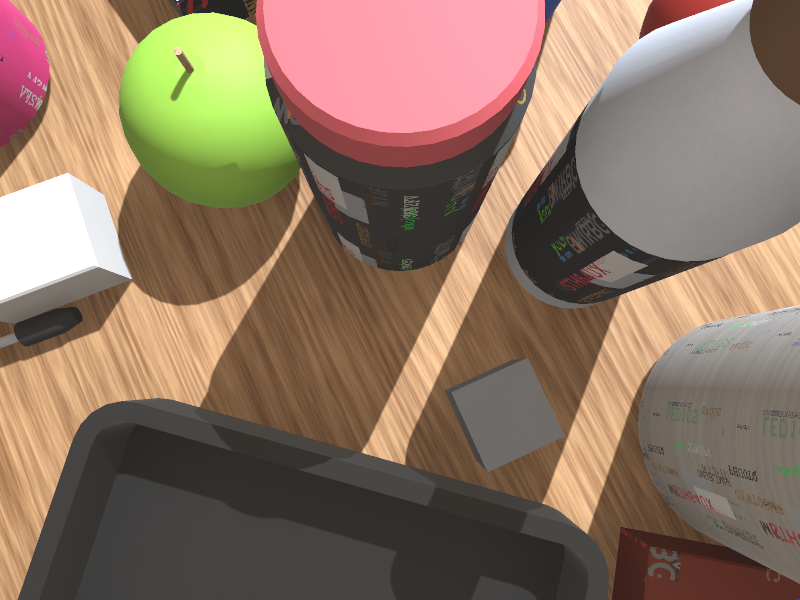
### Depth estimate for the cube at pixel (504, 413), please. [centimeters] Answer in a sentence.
The cube at pixel (504, 413) sits about 19.8 centimeters away.

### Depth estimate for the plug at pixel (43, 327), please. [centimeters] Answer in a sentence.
The plug at pixel (43, 327) sits about 22.2 centimeters away.

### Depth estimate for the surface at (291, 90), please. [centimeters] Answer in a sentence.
The surface at (291, 90) sits about 11.3 centimeters away.

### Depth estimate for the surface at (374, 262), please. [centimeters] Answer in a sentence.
The surface at (374, 262) sits about 21.9 centimeters away.

